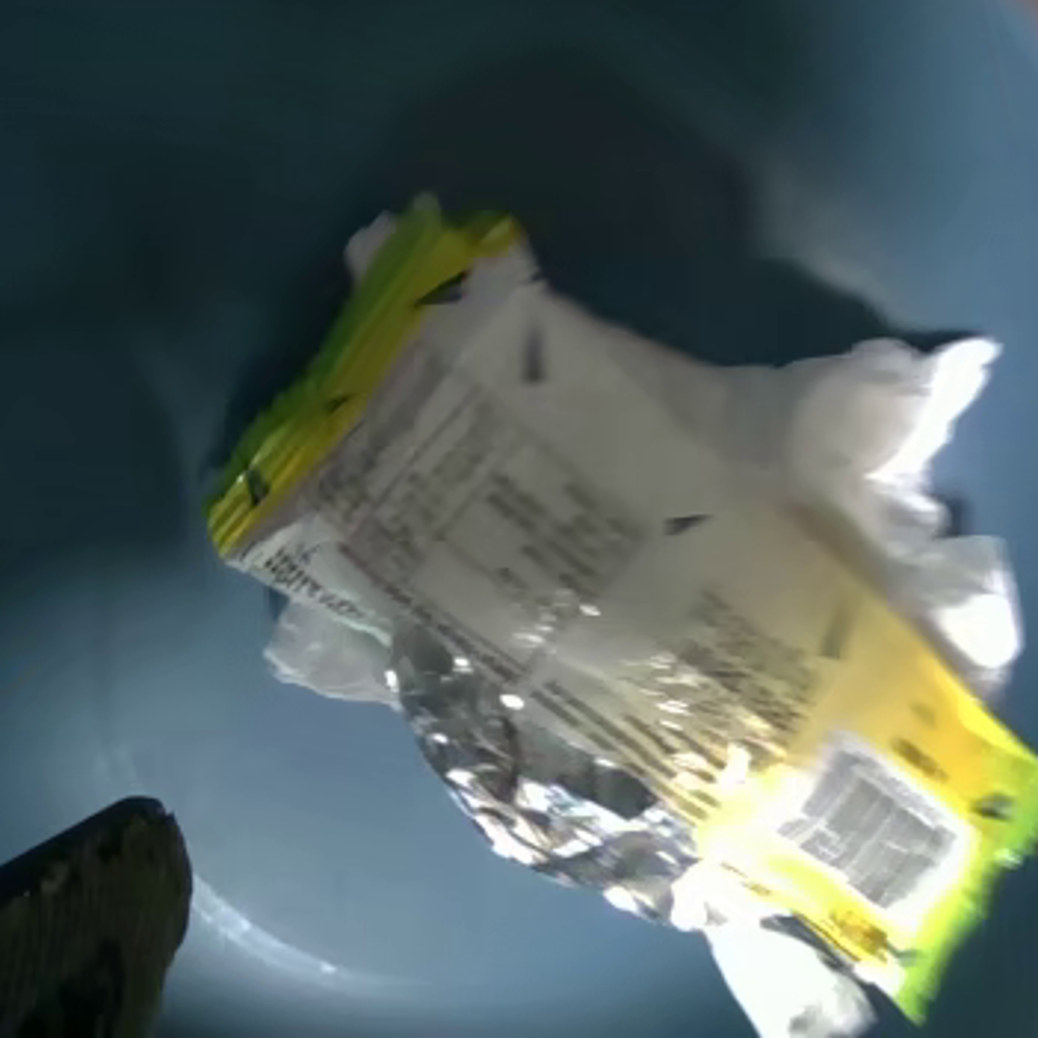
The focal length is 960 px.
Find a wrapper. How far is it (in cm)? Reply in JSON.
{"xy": [598, 545], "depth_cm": 11.3}
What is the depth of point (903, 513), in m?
0.14
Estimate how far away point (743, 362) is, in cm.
15.6
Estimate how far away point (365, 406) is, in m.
0.11
